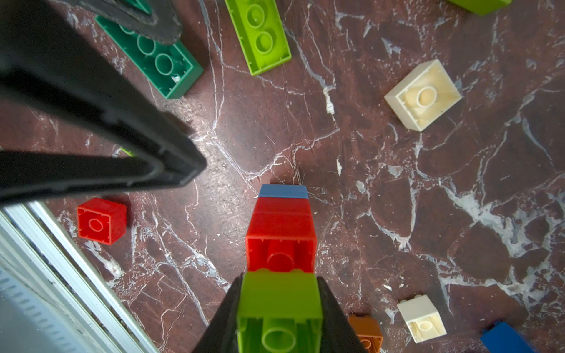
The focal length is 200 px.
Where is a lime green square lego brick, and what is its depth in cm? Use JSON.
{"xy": [256, 17], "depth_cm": 14.1}
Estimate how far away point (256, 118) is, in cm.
17.0
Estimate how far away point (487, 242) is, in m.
0.19
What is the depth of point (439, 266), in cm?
20.5
